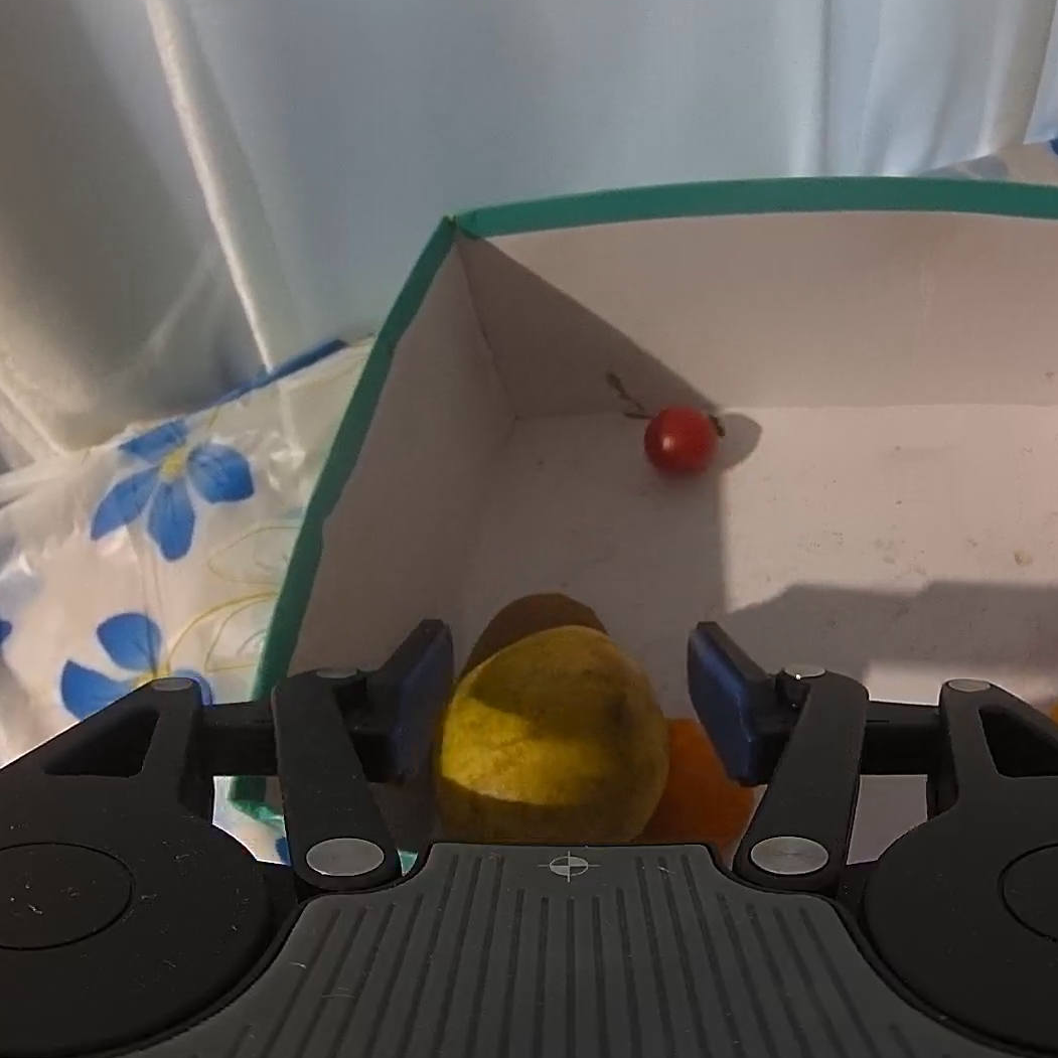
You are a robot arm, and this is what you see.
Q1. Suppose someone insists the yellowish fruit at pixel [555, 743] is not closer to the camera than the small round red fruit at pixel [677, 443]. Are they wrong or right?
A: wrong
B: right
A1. A

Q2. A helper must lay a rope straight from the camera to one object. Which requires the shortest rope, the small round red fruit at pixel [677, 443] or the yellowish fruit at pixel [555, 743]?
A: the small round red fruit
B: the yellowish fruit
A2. B

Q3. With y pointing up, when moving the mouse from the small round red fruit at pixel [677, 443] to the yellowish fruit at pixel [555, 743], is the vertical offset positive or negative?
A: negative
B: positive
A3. A

